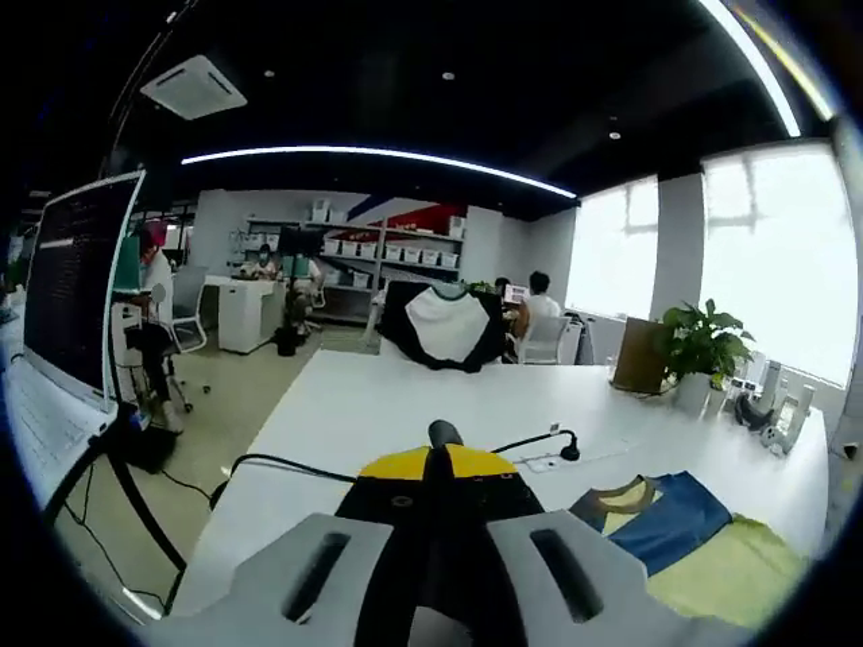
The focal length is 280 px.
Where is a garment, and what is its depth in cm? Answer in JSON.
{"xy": [445, 333], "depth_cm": 100.9}
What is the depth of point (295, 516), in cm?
23.2
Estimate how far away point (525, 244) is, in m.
5.322
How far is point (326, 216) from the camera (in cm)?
463.3
